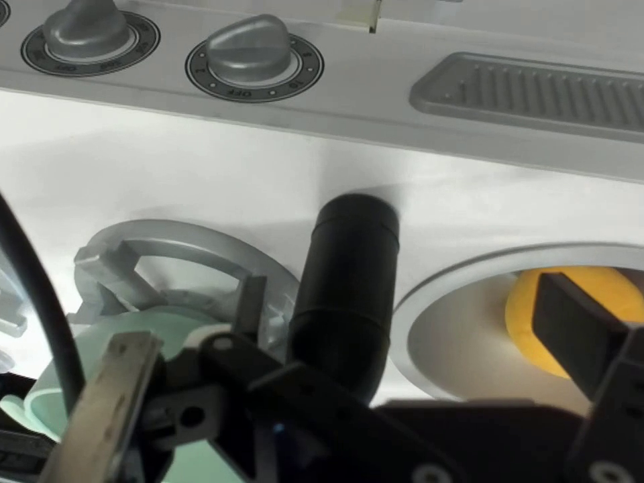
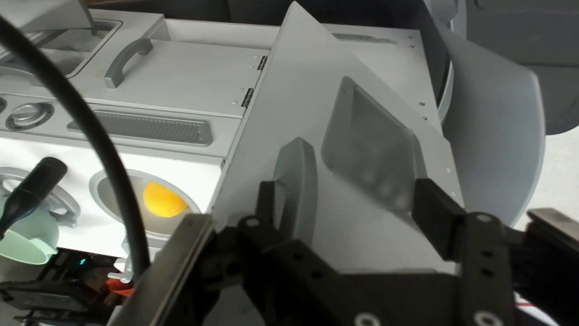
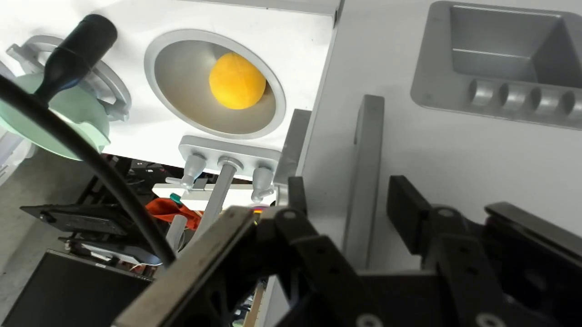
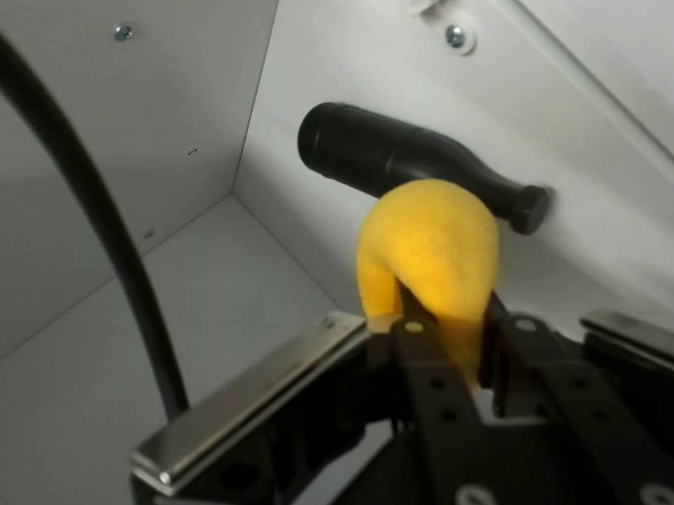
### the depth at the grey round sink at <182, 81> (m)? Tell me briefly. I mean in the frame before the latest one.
Maybe 0.398 metres.

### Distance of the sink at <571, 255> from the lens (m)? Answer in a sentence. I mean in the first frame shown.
Its depth is about 0.192 metres.

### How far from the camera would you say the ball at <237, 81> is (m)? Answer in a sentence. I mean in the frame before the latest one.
It's 0.371 metres away.

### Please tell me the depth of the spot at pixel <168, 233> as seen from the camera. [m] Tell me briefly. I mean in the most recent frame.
About 0.369 metres from the camera.

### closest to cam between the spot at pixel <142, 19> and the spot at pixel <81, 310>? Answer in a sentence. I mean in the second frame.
The spot at pixel <142, 19> is in front.

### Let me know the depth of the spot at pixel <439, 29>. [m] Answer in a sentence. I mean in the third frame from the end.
It's about 0.431 metres away.

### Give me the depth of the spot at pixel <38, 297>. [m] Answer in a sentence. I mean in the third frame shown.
The camera is 1.848 metres from the spot at pixel <38, 297>.

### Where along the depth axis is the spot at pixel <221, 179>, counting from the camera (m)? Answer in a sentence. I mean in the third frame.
The depth is 0.462 metres.

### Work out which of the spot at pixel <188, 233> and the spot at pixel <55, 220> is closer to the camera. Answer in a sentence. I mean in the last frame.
The spot at pixel <55, 220> sits closer.

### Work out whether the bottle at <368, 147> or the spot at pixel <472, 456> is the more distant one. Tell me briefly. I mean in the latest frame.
the bottle at <368, 147>

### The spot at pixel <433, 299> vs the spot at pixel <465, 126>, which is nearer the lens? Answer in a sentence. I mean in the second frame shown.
The spot at pixel <433, 299> is in front.

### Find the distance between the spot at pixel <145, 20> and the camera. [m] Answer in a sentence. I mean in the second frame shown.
The spot at pixel <145, 20> sits about 0.631 metres away.

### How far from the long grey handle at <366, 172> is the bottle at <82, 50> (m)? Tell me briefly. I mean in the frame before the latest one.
Close to 0.289 metres.

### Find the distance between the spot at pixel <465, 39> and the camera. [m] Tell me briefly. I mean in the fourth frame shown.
Depth: 0.178 metres.

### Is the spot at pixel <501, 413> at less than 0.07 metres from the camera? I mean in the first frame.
No

